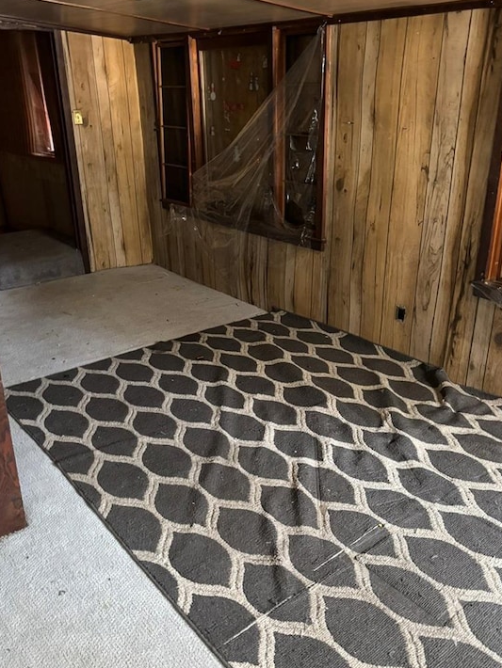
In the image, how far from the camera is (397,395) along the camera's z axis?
9.37 feet

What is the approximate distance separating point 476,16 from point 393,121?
23.5 inches

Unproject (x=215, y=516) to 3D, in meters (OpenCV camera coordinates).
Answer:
(-0.13, 0.64, 2.05)

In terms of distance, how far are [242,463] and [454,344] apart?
52.3 inches

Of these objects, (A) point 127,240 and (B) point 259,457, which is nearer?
(B) point 259,457

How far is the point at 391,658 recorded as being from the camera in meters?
1.53

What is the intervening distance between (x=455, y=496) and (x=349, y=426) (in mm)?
589

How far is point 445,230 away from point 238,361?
1284 mm

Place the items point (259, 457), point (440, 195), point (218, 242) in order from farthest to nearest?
point (218, 242), point (440, 195), point (259, 457)

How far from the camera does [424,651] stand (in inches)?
60.8

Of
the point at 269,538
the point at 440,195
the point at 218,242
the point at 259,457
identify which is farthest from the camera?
the point at 218,242

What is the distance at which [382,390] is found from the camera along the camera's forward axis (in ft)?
9.53

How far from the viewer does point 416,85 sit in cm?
282

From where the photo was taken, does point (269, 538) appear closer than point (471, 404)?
Yes

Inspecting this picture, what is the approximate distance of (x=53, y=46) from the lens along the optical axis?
4.28m

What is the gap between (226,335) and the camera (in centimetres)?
361

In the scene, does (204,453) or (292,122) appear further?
(292,122)

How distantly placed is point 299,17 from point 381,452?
230 cm

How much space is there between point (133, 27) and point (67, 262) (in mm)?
1922

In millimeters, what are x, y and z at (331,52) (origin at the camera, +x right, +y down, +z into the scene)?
(429, -1509, 3131)

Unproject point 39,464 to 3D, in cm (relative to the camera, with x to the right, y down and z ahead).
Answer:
(-84, 52, 234)

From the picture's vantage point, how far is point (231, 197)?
154 inches

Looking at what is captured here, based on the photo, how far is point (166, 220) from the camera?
15.7ft
